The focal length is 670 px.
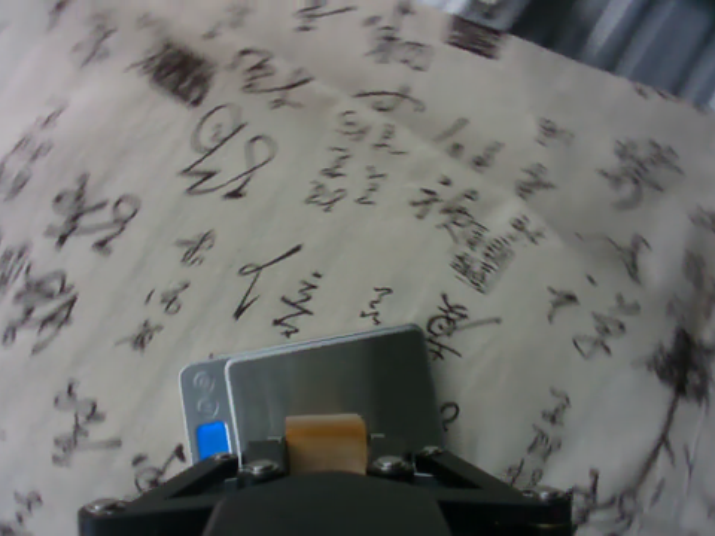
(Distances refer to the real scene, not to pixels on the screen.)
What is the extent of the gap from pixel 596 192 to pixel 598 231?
0.067 ft

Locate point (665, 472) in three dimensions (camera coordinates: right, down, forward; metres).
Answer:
(0.157, 0.105, 0.352)

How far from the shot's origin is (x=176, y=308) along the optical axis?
0.354 meters

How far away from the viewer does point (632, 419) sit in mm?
354

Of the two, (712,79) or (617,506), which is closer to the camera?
(617,506)

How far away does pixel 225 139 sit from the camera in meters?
0.363

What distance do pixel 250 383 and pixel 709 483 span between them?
0.787 ft

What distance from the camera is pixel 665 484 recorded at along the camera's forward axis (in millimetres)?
351

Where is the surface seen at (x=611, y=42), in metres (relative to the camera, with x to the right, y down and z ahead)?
(0.140, -0.124, 0.375)

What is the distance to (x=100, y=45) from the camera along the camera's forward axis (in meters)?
0.367

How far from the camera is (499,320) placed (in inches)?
14.08

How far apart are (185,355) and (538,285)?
190mm

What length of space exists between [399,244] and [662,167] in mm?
146

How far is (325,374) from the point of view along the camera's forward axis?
338 mm

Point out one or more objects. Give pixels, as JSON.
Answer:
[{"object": "small tan cube", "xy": [325, 444]}]

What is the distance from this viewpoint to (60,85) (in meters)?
0.363
